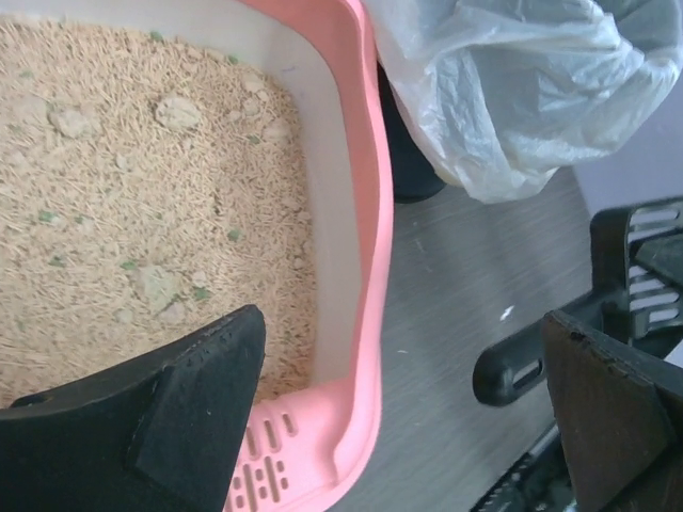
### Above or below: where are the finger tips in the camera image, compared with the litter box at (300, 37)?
below

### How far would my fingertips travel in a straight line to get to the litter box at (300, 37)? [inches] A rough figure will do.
11 inches

